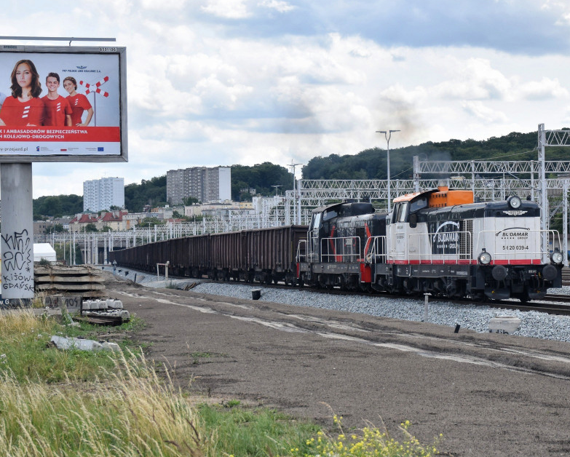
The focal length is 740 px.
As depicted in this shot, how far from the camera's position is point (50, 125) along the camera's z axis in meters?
21.2

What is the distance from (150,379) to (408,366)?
531cm

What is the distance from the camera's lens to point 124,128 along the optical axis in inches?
859

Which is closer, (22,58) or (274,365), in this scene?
(274,365)

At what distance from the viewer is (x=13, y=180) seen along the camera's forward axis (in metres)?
21.2

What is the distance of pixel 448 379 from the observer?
35.8 ft

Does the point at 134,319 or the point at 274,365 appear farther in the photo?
the point at 134,319

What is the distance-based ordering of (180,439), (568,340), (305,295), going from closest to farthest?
(180,439) → (568,340) → (305,295)

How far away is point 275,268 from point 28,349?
2835 cm

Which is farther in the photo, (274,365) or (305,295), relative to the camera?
(305,295)

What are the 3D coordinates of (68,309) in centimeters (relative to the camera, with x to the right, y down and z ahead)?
(-647, 242, 2177)

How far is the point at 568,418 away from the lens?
8450 millimetres

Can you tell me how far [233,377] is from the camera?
11.5 metres

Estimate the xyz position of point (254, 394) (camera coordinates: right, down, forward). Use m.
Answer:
(-0.42, 2.27, 10.06)

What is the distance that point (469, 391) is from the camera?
32.8 ft

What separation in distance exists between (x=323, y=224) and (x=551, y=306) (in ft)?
46.6

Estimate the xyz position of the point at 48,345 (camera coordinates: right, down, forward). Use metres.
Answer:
(-4.76, 2.35, 14.64)

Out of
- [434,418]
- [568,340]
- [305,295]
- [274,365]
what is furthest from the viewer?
[305,295]

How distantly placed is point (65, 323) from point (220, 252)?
33.7 metres

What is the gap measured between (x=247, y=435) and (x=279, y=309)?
18.2 metres

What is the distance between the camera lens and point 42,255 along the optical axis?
6355 centimetres

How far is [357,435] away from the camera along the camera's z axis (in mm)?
7335

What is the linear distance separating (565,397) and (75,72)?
1685cm
